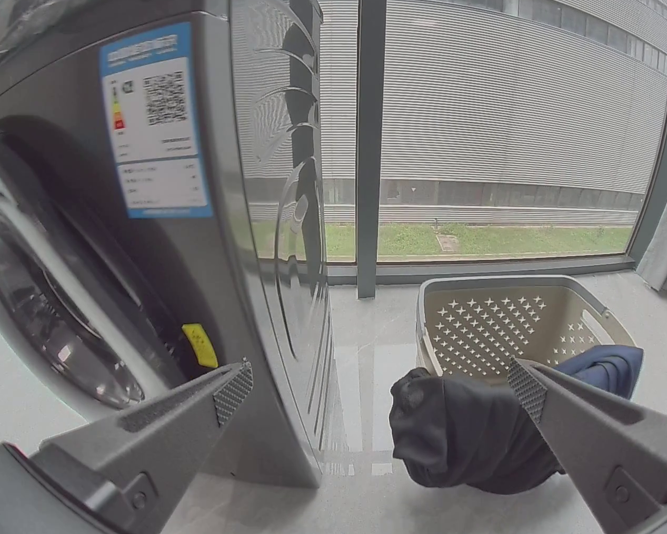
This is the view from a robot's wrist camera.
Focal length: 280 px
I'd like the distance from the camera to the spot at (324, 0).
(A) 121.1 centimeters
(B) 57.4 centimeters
(B) 57.4 centimeters
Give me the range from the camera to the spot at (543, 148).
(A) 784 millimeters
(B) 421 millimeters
(A) 784 millimeters
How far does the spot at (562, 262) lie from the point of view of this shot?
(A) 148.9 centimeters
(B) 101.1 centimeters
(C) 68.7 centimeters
(B) 101.1 centimeters
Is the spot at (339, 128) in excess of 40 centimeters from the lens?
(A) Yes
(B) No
(A) Yes
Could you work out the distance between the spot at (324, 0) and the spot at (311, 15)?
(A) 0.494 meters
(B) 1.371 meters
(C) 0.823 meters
(A) 0.494 meters
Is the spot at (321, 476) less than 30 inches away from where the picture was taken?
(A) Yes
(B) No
(A) Yes
